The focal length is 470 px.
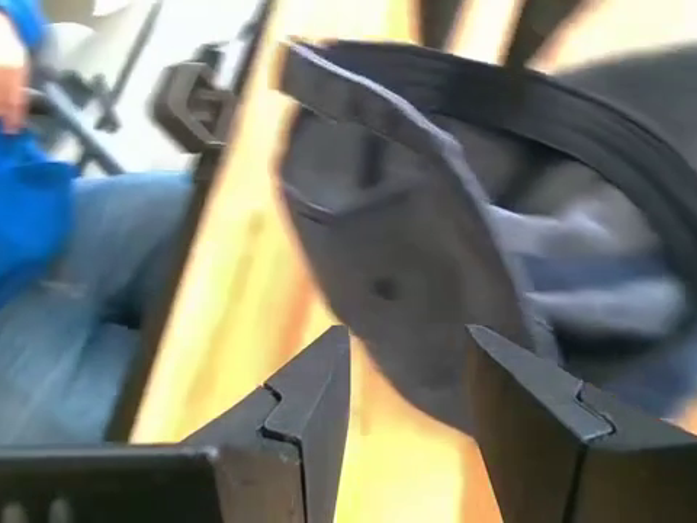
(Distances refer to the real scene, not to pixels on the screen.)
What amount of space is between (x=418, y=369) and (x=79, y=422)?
467mm

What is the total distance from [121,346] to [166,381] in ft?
1.143

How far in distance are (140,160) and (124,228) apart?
54.21 inches

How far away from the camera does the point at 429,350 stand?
0.643 feet

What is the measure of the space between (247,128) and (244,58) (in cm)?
7.0

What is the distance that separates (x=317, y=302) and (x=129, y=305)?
0.442 m

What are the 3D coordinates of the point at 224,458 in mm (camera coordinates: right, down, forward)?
(-9, 15, 35)

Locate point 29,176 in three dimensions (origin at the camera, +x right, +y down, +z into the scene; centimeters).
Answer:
(-39.4, -10.5, 59.6)

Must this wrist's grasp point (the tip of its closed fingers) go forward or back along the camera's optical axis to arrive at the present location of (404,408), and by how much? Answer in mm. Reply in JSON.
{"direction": "forward", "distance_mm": 106}

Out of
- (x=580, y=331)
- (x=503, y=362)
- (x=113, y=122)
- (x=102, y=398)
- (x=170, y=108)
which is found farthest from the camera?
(x=113, y=122)

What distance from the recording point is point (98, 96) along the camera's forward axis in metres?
2.096

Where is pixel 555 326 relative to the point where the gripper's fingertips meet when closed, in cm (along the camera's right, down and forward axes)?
(6.8, 0.7, 7.7)

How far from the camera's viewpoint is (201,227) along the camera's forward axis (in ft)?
1.033

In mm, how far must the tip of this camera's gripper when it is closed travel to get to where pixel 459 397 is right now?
100

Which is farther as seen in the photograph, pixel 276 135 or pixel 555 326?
pixel 276 135

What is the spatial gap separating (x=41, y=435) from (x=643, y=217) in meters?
0.590

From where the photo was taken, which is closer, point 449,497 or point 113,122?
point 449,497

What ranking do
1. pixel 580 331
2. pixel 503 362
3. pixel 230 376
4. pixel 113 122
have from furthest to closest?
pixel 113 122 > pixel 230 376 > pixel 580 331 > pixel 503 362

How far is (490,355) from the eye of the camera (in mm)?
86

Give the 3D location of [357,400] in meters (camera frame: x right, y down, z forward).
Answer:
(0.005, 0.066, 0.224)

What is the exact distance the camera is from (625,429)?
0.059m

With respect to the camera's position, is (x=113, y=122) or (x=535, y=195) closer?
(x=535, y=195)

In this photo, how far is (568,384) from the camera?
0.239 ft

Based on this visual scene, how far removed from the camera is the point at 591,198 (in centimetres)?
20.5

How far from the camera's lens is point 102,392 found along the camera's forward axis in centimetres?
53.4

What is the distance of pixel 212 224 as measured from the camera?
312 millimetres

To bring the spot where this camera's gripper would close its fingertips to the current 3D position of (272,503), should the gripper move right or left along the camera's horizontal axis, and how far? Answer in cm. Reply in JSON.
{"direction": "left", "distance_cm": 2.3}
